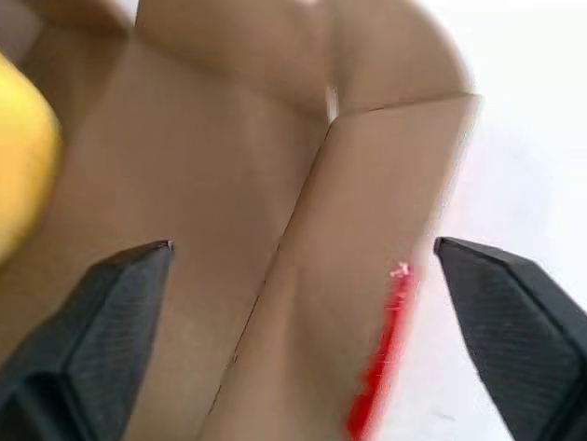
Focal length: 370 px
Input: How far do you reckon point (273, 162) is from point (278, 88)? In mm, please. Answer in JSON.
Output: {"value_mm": 33}
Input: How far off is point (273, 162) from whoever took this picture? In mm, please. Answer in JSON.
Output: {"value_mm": 159}
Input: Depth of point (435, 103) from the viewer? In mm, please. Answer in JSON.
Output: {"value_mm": 105}
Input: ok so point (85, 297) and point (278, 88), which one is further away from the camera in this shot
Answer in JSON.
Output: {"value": "point (278, 88)"}
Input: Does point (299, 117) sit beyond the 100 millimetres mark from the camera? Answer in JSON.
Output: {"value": true}
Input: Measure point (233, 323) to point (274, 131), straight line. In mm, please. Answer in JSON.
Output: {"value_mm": 83}
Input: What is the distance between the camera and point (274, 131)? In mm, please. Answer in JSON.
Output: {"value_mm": 162}
